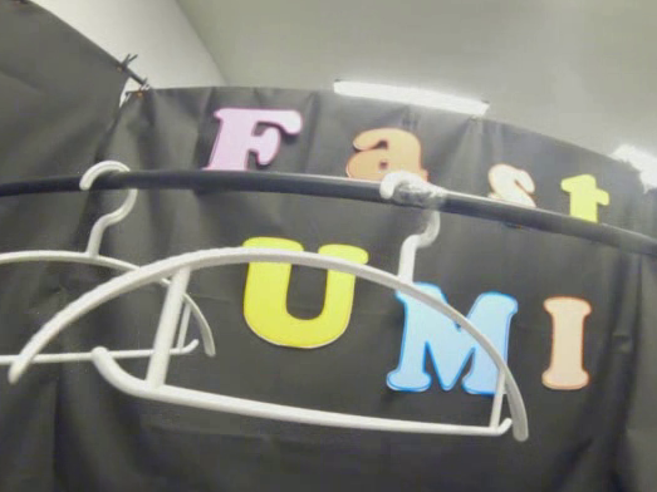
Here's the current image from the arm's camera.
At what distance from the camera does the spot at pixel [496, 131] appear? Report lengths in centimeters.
108.5 centimeters or so.

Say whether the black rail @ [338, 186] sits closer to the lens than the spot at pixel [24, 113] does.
Yes.

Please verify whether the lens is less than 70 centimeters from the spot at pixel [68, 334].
No.

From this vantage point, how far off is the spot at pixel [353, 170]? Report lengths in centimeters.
115.5 centimeters from the camera.

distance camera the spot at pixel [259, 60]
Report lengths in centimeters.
282.5 centimeters or so.

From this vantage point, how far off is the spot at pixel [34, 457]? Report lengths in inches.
Roughly 26.2 inches.

